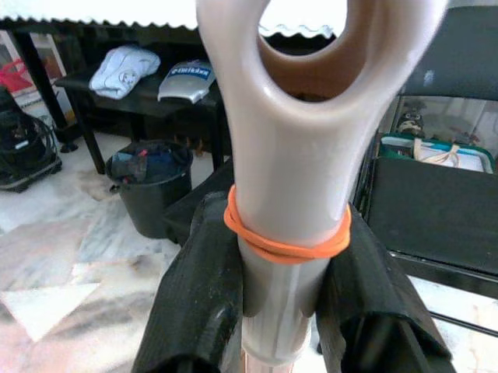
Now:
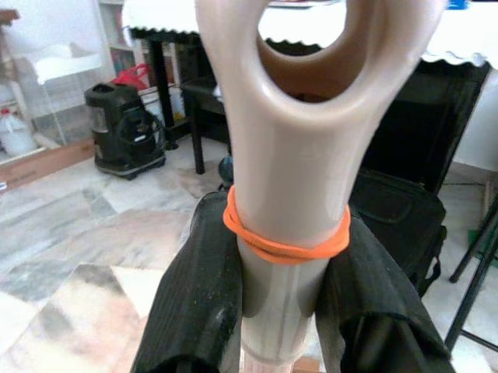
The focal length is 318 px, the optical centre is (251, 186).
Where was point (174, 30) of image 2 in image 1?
[34, 18]
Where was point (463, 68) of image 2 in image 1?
[319, 41]
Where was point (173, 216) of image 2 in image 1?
[72, 224]
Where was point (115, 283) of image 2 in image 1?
[4, 310]
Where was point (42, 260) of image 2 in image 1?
out of view
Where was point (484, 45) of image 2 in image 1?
[331, 17]
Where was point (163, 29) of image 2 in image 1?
[21, 18]
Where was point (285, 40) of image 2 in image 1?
[153, 24]
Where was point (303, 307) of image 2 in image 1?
on the gripper
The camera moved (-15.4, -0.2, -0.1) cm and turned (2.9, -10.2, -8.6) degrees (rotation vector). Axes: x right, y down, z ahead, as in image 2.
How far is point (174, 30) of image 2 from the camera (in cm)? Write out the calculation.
In image 1: (34, 18)
Lens distortion: small
With the camera's turn undone = (34, 18) rotated by (-2.9, 10.2, 8.6) degrees = (135, 29)
Disparity in x = 135 - 174 = -39 px
Pixels from centre = 135 - 251 = -116 px
Depth = (focal length * move right - pixels from centre * move ahead) / disparity = (318 * (-15.4) - (-116) * (-0.1)) / (-39) = (-4897.2 - 11.6) / (-39) = -4908.8 / (-39) = 125.9 cm
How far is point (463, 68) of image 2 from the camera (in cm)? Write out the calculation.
In image 1: (319, 41)
Lens distortion: small
With the camera's turn undone = (319, 41) rotated by (-2.9, 10.2, 8.6) degrees = (400, 68)
Disparity in x = 400 - 463 = -63 px
Pixels from centre = 400 - 251 = 149 px
Depth = (focal length * move right - pixels from centre * move ahead) / disparity = (318 * (-15.4) - 149 * (-0.1)) / (-63) = (-4897.2 - (-14.9)) / (-63) = -4882.3 / (-63) = 77.5 cm
